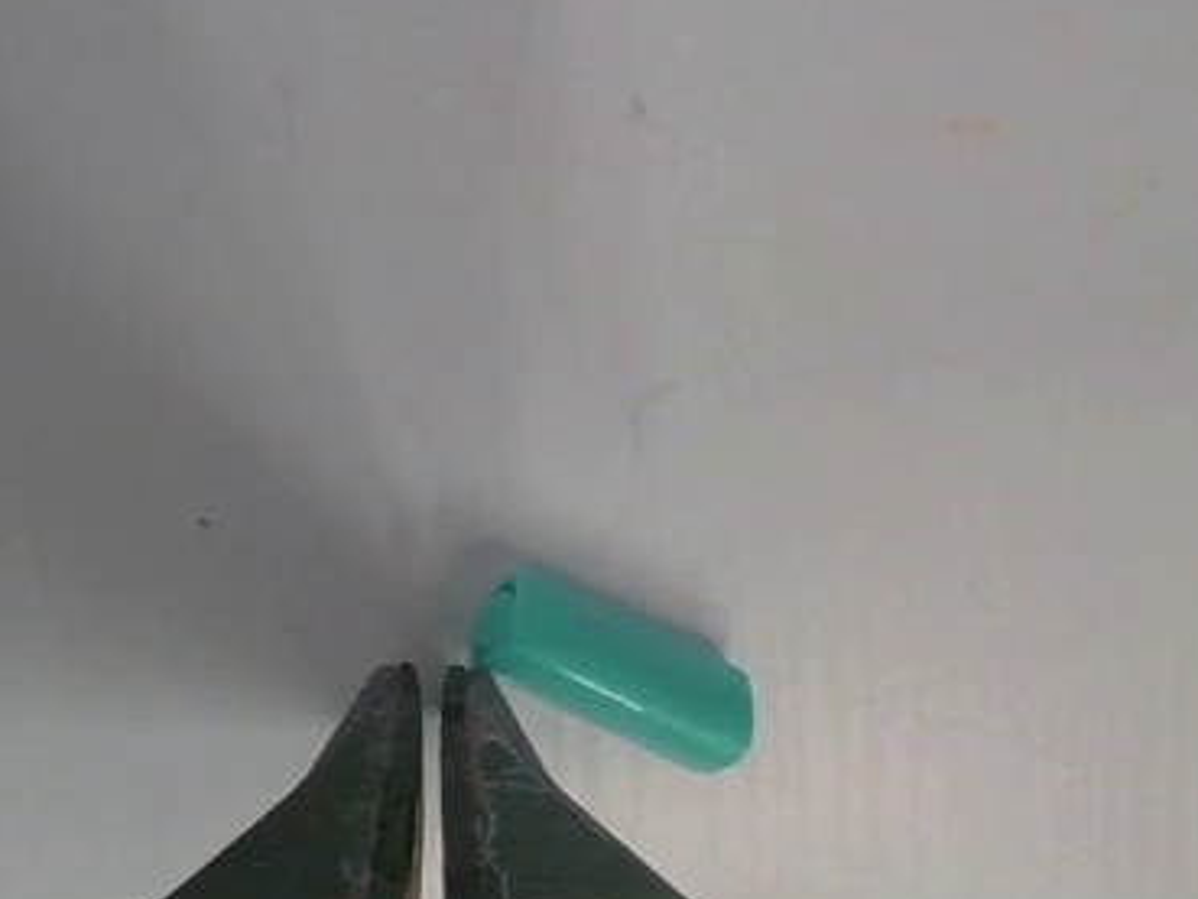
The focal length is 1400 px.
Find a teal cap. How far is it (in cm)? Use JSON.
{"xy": [605, 660], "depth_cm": 14.8}
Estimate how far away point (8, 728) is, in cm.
14.4
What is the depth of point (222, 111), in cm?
13.4
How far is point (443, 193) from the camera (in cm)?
14.0
